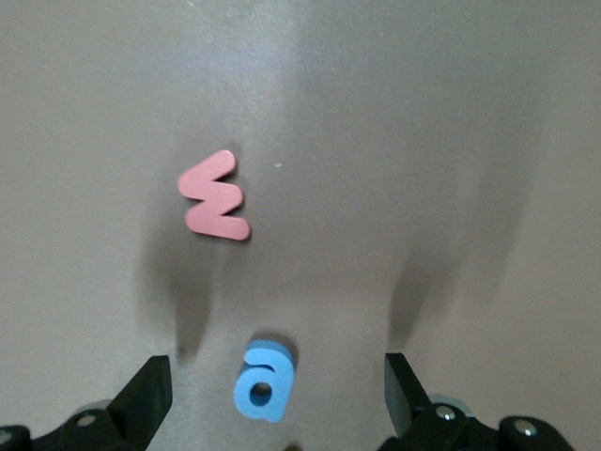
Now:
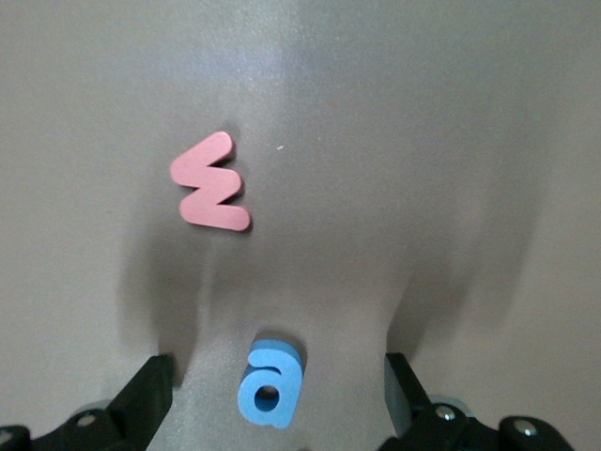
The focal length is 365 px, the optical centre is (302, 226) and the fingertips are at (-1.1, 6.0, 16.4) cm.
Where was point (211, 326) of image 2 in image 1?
[211, 326]
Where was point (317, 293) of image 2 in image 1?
[309, 298]
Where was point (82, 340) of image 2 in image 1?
[90, 338]
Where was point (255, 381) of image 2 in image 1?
[250, 378]
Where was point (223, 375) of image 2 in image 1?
[220, 372]
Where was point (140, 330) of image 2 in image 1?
[145, 329]
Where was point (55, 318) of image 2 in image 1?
[66, 316]
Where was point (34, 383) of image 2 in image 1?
[42, 379]
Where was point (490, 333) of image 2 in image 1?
[476, 320]
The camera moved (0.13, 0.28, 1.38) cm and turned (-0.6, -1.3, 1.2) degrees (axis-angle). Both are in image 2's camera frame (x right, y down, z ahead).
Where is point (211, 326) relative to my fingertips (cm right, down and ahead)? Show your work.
Same point in image 1: (211, 326)
Lens distortion: small
Corrected for the turn = (211, 326) rotated by (0.6, 1.3, -1.2) degrees = (222, 323)
Disparity in x = 222 - 211 = 11 px
Pixels from centre = 222 - 302 = -80 px
Depth = (focal length · move right - pixels from centre · move ahead) / disparity = (365 · 0.13 - (-80) · 1.38) / 11 = (47.45 - (-110.4)) / 11 = 157.85 / 11 = 14.3 cm
Right of the camera = (x - centre x) · depth / focal length = (211 - 302) · 14.3 / 365 = -3.6 cm
Down from the camera = (y - centre y) · depth / focal length = (326 - 226) · 14.3 / 365 = 3.9 cm
Offset = (right, down, depth) - fingertips = (-3.6, 3.9, 14.3) - (-1.1, 6.0, 16.4) = (-2.5, -2.1, -2.1) cm
Between the fingers? no
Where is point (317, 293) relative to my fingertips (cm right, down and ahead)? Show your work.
Same point in image 1: (309, 298)
Lens distortion: small
Corrected for the turn = (309, 298) rotated by (0.6, 1.3, -1.2) degrees = (319, 294)
Disparity in x = 319 - 317 = 2 px, too small to triangulate
Depth by eye ≈ 14.6 cm
Right of the camera = (x - centre x) · depth / focal length = (317 - 302) · 14.6 / 365 = 0.6 cm
Down from the camera = (y - centre y) · depth / focal length = (293 - 226) · 14.6 / 365 = 2.7 cm
Offset = (right, down, depth) - fingertips = (0.6, 2.7, 14.6) - (-1.1, 6.0, 16.4) = (1.7, -3.3, -1.8) cm
Between the fingers? no
